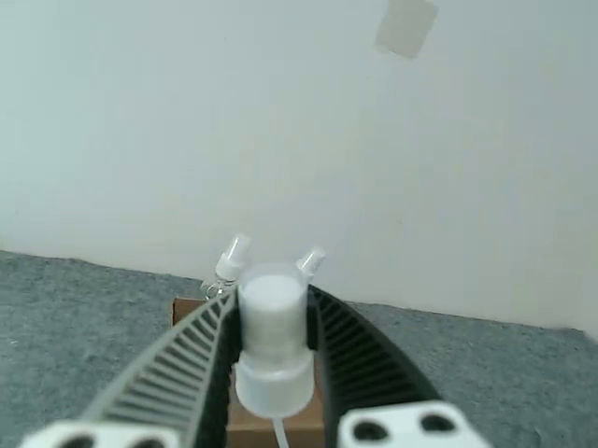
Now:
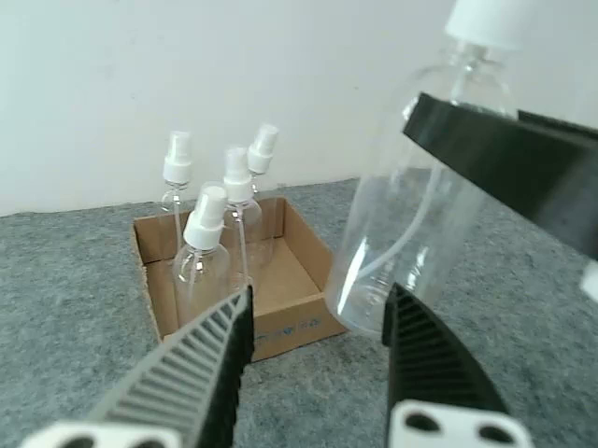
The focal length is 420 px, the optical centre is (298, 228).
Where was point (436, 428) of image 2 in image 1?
on the gripper
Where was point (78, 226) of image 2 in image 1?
[121, 285]
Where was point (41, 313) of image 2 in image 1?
[67, 362]
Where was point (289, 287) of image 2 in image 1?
hidden
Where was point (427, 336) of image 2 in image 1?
on the gripper
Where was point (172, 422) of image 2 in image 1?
on the gripper
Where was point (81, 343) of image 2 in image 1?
hidden
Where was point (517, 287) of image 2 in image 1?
out of view
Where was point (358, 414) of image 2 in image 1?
out of view
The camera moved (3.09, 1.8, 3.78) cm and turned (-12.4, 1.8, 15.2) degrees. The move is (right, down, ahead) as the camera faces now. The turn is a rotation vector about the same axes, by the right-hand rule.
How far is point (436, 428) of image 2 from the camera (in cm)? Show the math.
Match in image 1: it moves with the camera, so can't triangulate
Depth ≈ 7.2 cm
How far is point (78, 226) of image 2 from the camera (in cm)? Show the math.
Match in image 1: (121, 285)
Lens distortion: small
Without the rotation = (121, 285) rotated by (12.4, -1.8, -15.2) degrees = (118, 241)
Disparity in x = 118 - 78 = 40 px
Pixels from centre = 118 - 298 = -180 px
Depth = (focal length * move right - pixels from centre * move ahead) / disparity = (420 * 3.09 - (-180) * 3.78) / 40 = (1297.8 - (-680.4)) / 40 = 1978.2 / 40 = 49.5 cm
